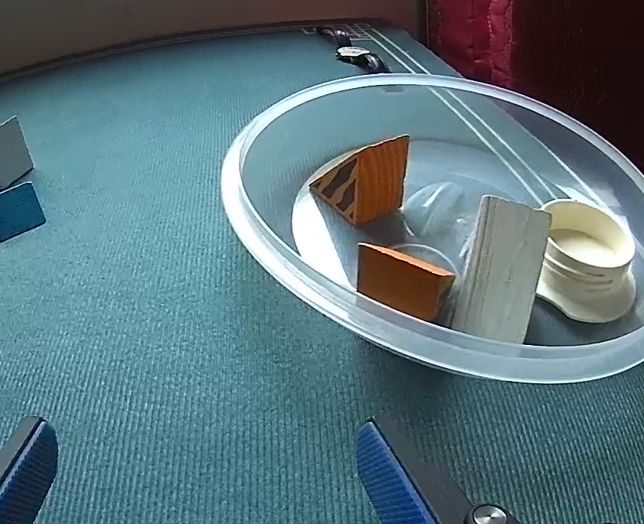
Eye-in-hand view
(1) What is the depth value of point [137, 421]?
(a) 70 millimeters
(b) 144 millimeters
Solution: b
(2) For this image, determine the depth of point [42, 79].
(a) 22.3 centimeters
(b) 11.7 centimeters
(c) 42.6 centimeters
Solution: c
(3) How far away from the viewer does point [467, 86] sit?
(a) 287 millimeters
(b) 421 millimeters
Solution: a
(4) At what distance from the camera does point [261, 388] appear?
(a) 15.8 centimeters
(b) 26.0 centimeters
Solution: a
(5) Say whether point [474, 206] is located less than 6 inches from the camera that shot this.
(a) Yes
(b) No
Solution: b
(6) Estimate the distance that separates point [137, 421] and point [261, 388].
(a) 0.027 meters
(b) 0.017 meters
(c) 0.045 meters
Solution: c
